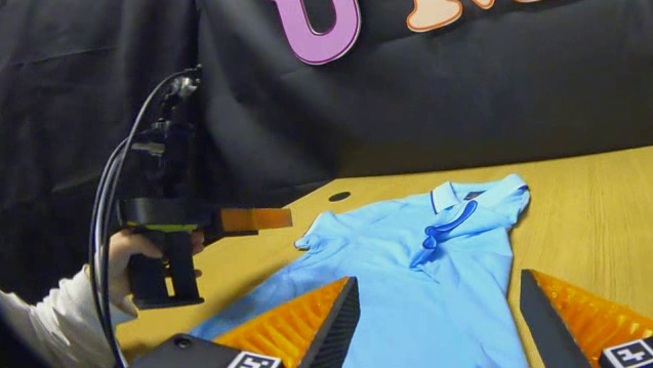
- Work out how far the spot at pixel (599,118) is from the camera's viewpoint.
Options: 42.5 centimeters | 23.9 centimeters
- 42.5 centimeters
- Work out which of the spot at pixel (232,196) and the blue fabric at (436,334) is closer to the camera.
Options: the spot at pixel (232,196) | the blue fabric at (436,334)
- the blue fabric at (436,334)
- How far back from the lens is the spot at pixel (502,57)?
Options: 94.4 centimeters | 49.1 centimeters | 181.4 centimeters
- 49.1 centimeters
